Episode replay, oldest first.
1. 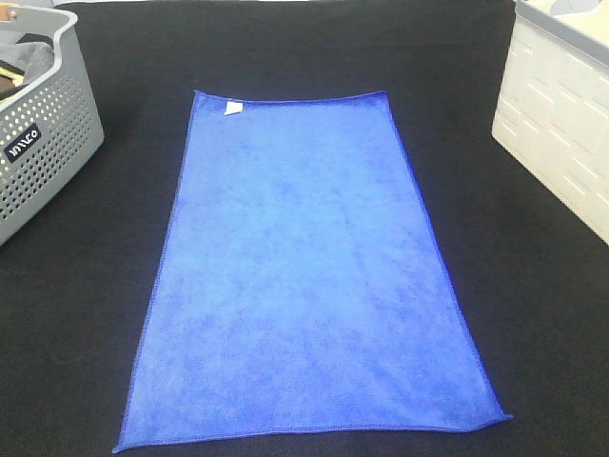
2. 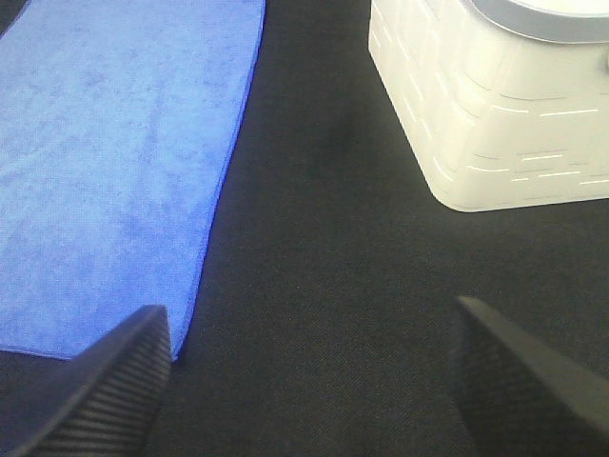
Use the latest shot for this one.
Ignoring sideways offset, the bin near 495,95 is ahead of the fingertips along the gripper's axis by 0.245 meters.
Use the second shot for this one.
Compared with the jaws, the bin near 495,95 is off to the right.
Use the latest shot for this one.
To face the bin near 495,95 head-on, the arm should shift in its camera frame up.
